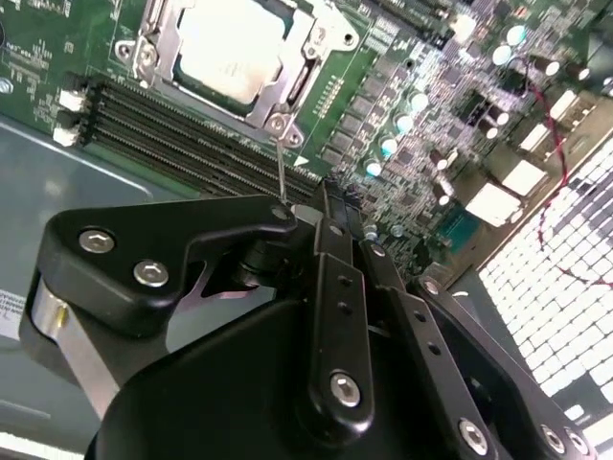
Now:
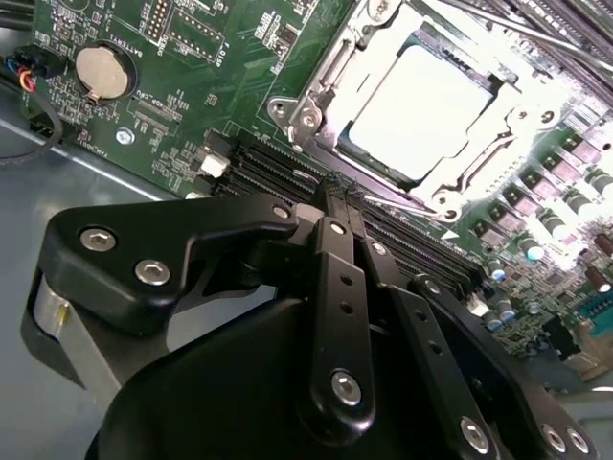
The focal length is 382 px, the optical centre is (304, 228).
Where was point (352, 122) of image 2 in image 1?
[181, 55]
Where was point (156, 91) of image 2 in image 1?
[22, 42]
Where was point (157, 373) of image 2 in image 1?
on the gripper
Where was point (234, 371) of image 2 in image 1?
on the gripper
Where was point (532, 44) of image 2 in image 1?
out of view
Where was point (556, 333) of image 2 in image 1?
[420, 253]
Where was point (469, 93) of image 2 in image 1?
[267, 20]
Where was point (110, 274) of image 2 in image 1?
on the gripper
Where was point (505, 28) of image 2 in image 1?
out of view
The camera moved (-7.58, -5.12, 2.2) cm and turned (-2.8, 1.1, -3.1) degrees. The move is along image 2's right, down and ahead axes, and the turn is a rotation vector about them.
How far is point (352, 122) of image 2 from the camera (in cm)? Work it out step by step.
In image 1: (181, 55)
Lens distortion: small
With the camera's turn undone = (181, 55) rotated by (2.8, -1.1, 3.1) degrees = (180, 24)
Disparity in x = 180 − 352 = -172 px
Pixels from centre = 180 − 304 = -124 px
Depth = (focal length × move right − pixels from centre × move ahead) ÷ disparity = (382 × (-7.58) − (-124) × 2.2) ÷ (-172) = (-2895.56 − (-272.8)) ÷ (-172) = -2622.76 ÷ (-172) = 15.2 cm
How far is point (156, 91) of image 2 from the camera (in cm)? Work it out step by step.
In image 1: (22, 42)
Lens distortion: small
With the camera's turn undone = (22, 42) rotated by (2.8, -1.1, 3.1) degrees = (14, -1)
Disparity in x = 14 − 156 = -142 px
Pixels from centre = 14 − 304 = -290 px
Depth = (focal length × move right − pixels from centre × move ahead) ÷ disparity = (382 × (-7.58) − (-290) × 2.2) ÷ (-142) = (-2895.56 − (-638)) ÷ (-142) = -2257.56 ÷ (-142) = 15.9 cm
